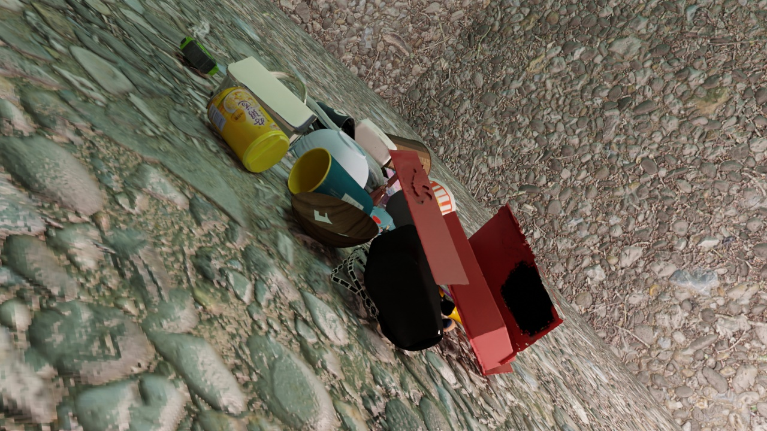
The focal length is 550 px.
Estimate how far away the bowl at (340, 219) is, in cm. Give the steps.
Opposite edges: (291, 196), (376, 235)
Real span ~ 12.1 cm
Span in the image = sqrt((376 - 291)**2 + (235 - 196)**2) = 94 px
Depth = focal length * real span / span in the image = 550 * 12.1 / 94 = 70.8 cm
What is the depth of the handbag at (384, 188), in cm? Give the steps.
Opposite edges: (372, 200), (399, 179)
Real span ~ 6.6 cm
Span in the image = sqrt((399 - 372)**2 + (200 - 179)**2) = 34 px
Depth = focal length * real span / span in the image = 550 * 6.6 / 34 = 106.8 cm
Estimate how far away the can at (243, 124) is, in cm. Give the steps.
Opposite edges: (219, 92), (275, 164)
Real span ~ 12.0 cm
Span in the image = sqrt((275 - 219)**2 + (164 - 92)**2) = 91 px
Depth = focal length * real span / span in the image = 550 * 12.0 / 91 = 72.5 cm
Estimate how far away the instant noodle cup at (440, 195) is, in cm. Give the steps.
Opposite edges: (388, 213), (451, 192)
Real span ~ 13.2 cm
Span in the image = sqrt((451 - 388)**2 + (213 - 192)**2) = 66 px
Depth = focal length * real span / span in the image = 550 * 13.2 / 66 = 110.0 cm
